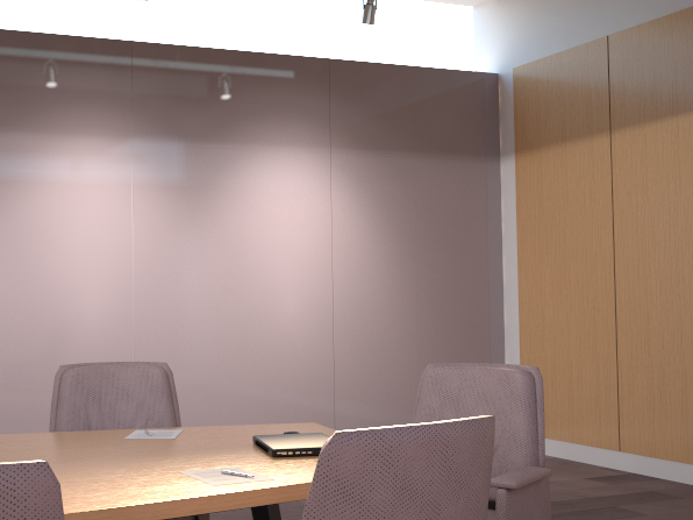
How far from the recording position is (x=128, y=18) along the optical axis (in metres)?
7.47

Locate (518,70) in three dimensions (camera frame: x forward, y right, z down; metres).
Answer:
(8.36, 1.36, -1.51)

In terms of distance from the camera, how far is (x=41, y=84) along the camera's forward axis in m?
6.82

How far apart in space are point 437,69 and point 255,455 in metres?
5.80

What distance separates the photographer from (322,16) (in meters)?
8.23

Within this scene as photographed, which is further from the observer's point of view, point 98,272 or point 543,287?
point 543,287

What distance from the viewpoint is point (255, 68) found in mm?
7569

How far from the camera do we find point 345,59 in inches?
312

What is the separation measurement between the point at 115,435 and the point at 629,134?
492 centimetres

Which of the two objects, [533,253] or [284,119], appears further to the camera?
[533,253]

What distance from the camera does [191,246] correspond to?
286 inches

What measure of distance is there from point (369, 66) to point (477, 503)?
615 centimetres

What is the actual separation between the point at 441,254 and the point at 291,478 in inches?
227

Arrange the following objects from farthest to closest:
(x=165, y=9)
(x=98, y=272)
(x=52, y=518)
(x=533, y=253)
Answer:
(x=533, y=253) → (x=165, y=9) → (x=98, y=272) → (x=52, y=518)

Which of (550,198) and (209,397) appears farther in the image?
(550,198)

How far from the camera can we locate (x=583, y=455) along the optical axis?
769 cm

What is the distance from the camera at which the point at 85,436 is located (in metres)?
3.41

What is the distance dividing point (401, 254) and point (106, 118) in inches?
99.4

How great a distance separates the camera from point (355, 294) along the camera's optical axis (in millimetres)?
7882

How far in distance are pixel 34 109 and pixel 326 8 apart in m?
2.62

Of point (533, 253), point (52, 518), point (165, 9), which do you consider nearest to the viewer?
point (52, 518)

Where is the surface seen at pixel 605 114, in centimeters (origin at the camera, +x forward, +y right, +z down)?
(748, 182, -103)

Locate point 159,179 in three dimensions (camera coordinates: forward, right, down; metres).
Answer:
(7.19, -1.32, -0.57)
